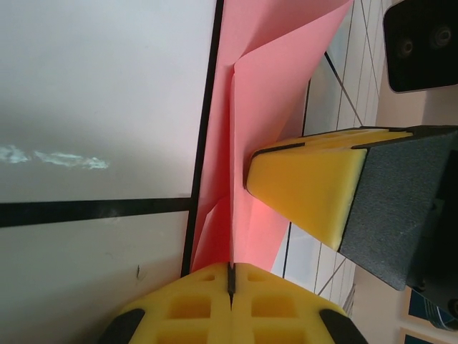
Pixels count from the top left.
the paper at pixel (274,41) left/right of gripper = Right.
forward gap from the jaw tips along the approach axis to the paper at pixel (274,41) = 5.1 cm.
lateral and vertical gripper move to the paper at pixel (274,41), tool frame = 1.6 cm to the right, then 7.0 cm up.
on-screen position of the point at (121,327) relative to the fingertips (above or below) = Below.
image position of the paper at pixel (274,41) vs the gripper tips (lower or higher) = Higher.
